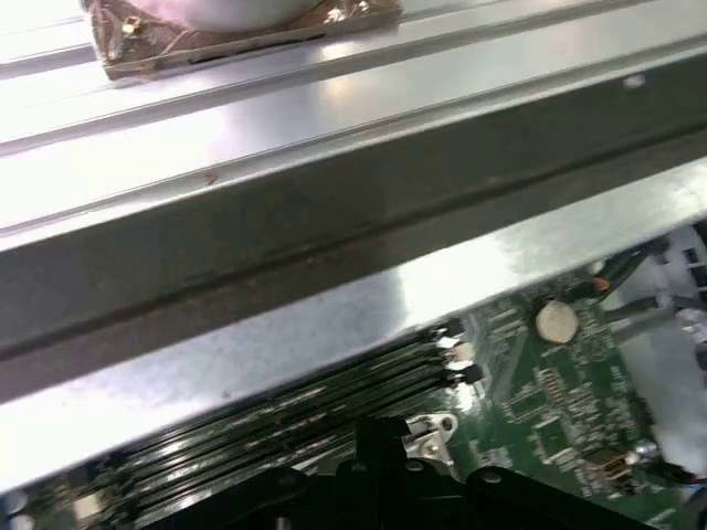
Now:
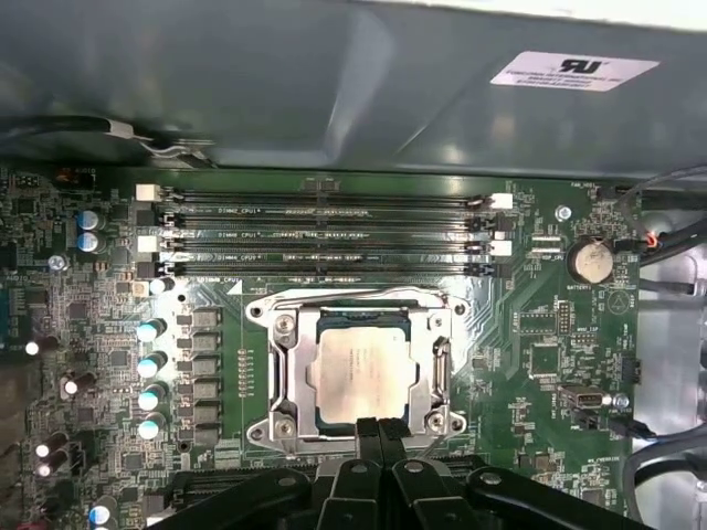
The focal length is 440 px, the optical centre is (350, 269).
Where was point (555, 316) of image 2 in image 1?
[543, 389]
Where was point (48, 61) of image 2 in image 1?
out of view
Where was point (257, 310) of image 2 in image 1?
hidden
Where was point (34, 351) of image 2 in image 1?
out of view
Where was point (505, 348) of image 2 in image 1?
[509, 443]
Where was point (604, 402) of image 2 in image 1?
[631, 462]
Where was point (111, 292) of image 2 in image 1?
out of view
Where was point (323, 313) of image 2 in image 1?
hidden
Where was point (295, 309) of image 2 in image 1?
hidden
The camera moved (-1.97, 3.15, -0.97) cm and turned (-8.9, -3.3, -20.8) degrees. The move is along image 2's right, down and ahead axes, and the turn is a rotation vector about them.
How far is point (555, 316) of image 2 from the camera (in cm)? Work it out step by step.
Same point in image 1: (543, 389)
Lens distortion: small
With the camera's turn undone = (543, 389) rotated by (8.9, 3.3, 20.8) degrees = (522, 385)
Shift in y = 385 - 316 = 69 px
Pixels from centre = 385 - 269 = 116 px
Depth = (focal length * move down - pixels from centre * move ahead) / shift = (440 * 3.15 - 116 * (-0.97)) / 69 = (1386 - (-112.52)) / 69 = 1498.52 / 69 = 21.7 cm
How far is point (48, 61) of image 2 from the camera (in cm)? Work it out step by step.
Same point in image 1: out of view, so can't triangulate
Estimated depth: about 10.0 cm
